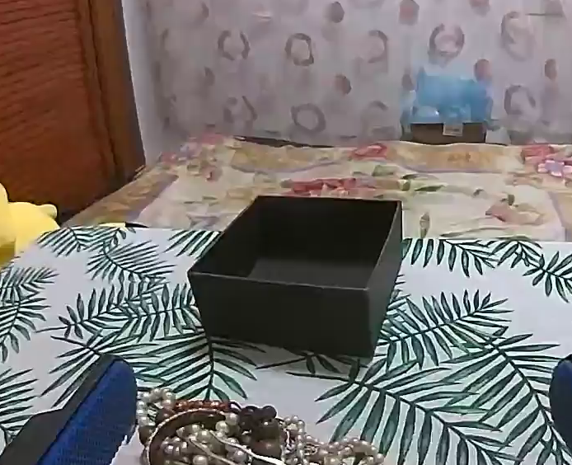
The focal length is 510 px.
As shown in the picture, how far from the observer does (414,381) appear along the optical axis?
30.3cm

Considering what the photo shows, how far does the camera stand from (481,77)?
1.971m

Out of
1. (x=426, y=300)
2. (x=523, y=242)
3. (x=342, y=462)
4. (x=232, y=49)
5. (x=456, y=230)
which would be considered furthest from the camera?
(x=232, y=49)

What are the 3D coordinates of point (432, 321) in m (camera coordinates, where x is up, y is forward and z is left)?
(-0.064, 0.352, -0.104)

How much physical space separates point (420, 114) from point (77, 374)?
1.919m

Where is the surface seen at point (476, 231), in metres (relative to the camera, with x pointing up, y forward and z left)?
(0.002, 1.030, -0.404)

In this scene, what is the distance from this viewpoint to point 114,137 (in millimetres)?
1520

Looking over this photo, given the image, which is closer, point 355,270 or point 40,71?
point 355,270

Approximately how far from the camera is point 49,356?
1.208 ft

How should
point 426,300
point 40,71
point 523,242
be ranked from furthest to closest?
1. point 40,71
2. point 523,242
3. point 426,300

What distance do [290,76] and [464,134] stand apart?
0.815 metres

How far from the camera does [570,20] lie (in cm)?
171.2

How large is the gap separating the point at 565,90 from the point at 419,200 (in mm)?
1181

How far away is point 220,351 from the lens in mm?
356

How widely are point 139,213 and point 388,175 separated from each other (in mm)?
660

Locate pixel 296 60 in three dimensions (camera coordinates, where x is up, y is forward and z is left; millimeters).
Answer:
(757, 2159, -35)

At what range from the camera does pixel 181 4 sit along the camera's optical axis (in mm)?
2182

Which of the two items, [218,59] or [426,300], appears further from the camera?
[218,59]

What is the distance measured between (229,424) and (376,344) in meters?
0.124

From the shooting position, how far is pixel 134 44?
2.342 metres

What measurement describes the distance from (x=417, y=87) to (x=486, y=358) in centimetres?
195.1

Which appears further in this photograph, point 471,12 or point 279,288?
point 471,12

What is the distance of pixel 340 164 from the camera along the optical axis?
145.9 cm
